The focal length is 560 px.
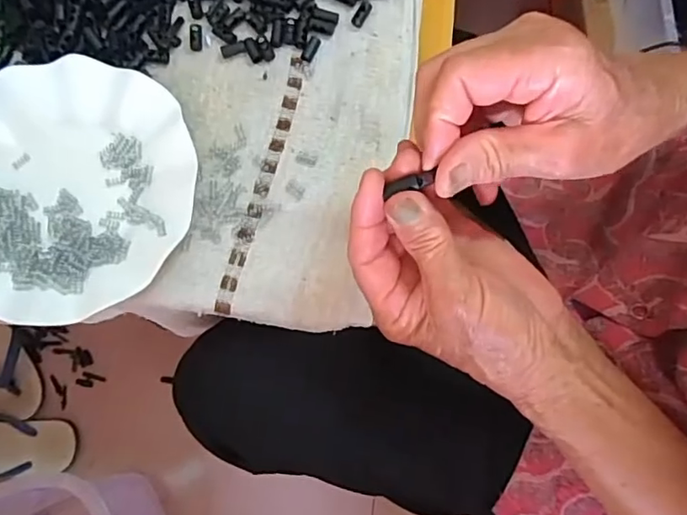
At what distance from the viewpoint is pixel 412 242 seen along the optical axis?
267 millimetres

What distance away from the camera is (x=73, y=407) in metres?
0.825

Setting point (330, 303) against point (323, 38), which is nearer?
point (330, 303)

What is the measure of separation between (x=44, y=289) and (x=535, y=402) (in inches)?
12.08

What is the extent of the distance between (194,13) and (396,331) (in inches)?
11.67

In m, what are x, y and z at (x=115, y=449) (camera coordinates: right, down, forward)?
(-0.337, 0.285, 0.820)

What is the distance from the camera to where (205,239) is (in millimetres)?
384

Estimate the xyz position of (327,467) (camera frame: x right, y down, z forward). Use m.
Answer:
(-0.012, 0.157, 0.417)

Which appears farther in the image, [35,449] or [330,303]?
[35,449]

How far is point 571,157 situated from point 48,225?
0.329m

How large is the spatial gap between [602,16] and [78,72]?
0.670 metres

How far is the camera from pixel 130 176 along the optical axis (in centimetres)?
39.0

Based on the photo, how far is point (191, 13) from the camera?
1.383 feet

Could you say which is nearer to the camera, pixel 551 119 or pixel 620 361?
pixel 551 119

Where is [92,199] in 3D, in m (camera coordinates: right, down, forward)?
(-0.175, -0.041, 0.386)

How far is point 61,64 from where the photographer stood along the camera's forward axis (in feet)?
1.285

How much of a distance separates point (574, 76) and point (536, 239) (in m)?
0.234

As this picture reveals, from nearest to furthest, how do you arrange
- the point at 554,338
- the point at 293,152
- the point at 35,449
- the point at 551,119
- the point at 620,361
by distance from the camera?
the point at 551,119
the point at 554,338
the point at 620,361
the point at 293,152
the point at 35,449

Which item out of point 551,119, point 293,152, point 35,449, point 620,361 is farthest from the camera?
point 35,449

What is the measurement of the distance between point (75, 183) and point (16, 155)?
0.048m

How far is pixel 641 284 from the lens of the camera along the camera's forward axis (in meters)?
0.373

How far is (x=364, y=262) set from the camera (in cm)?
27.5

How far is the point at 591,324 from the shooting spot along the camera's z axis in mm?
378
